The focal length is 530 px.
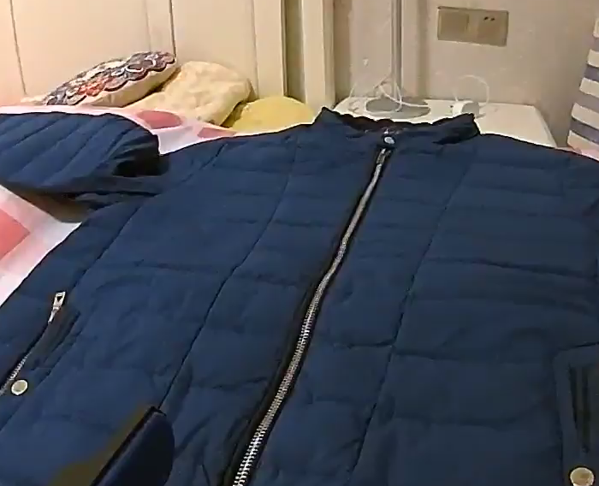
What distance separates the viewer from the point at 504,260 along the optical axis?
1.240 ft

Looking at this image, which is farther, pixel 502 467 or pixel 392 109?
pixel 392 109

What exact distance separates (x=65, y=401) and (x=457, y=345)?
0.815ft

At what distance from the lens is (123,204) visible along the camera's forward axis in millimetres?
514

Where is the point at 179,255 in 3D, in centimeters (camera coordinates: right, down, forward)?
(-9.9, 0.9, 42.9)

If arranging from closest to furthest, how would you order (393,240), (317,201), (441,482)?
(441,482), (393,240), (317,201)

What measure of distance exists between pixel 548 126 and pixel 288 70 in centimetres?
68.9

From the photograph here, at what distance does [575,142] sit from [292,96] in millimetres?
731

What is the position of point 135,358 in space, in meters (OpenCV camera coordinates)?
(-0.108, 0.073, 0.328)

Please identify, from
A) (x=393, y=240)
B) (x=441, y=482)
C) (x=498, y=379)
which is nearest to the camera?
(x=441, y=482)

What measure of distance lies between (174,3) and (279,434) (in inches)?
52.54

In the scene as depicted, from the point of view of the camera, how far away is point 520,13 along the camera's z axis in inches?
44.29

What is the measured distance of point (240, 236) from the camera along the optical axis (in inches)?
17.74

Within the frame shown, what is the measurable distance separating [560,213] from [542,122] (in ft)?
2.625

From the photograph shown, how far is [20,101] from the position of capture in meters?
1.564

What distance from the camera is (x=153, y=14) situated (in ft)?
4.431

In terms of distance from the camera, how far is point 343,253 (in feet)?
1.359

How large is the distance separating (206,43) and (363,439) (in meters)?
1.302

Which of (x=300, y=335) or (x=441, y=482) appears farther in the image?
(x=300, y=335)

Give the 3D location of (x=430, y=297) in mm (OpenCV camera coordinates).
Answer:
(88, 37, 349)

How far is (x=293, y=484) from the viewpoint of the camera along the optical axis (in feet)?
0.787

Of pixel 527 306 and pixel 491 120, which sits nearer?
pixel 527 306

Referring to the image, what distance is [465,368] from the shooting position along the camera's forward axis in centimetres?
29.1
